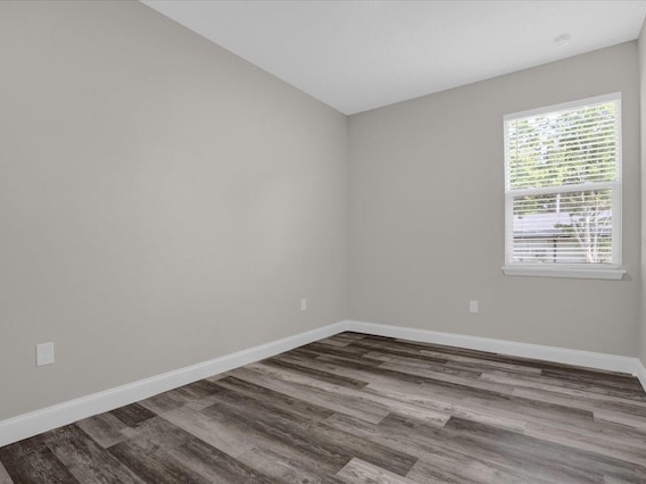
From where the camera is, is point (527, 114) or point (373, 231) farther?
point (373, 231)

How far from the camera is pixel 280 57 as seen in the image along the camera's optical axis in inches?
130

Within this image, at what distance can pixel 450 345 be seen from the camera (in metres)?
3.89

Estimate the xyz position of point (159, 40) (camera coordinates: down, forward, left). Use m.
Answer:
(-1.45, 2.68, 1.17)

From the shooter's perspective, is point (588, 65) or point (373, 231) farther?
point (373, 231)

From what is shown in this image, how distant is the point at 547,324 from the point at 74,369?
368 cm

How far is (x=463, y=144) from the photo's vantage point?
384cm

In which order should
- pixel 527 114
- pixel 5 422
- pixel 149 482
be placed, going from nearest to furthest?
1. pixel 149 482
2. pixel 5 422
3. pixel 527 114

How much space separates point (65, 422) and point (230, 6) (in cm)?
284

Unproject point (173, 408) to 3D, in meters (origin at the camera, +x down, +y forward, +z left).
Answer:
(1.06, 2.39, 0.96)

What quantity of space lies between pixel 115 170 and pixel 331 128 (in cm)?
269

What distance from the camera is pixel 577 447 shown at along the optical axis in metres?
1.91

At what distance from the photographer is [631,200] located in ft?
9.88

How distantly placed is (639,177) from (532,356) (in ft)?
5.66

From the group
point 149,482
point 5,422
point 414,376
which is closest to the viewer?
point 149,482

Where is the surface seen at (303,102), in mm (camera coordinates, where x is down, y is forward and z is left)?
(-1512, 4069, 216)

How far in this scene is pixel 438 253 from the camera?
158 inches

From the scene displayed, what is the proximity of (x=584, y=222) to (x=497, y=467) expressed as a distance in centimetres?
244

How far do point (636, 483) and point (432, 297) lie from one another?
2473mm

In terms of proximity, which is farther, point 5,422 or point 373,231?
point 373,231

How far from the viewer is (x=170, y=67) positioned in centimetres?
275

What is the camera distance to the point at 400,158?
4.28 meters

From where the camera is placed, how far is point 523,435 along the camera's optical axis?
2026 millimetres
